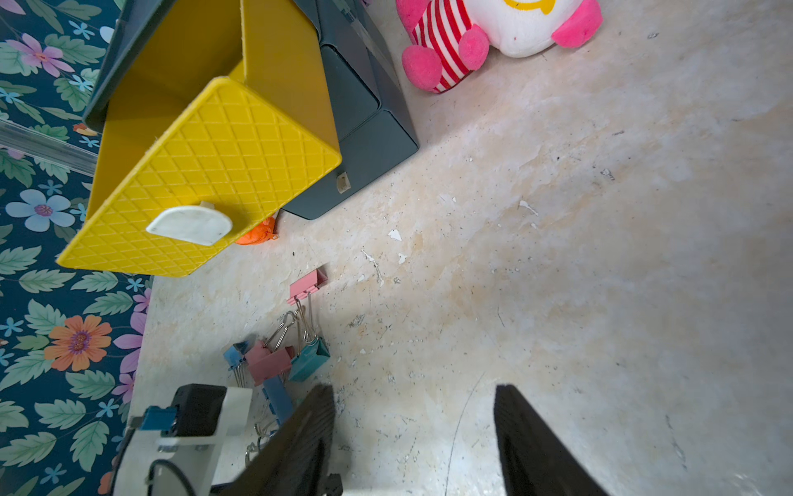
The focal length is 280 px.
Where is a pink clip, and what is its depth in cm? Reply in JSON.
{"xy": [307, 284], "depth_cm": 33.8}
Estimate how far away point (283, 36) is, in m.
0.160
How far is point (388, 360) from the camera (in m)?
0.280
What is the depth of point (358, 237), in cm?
33.9
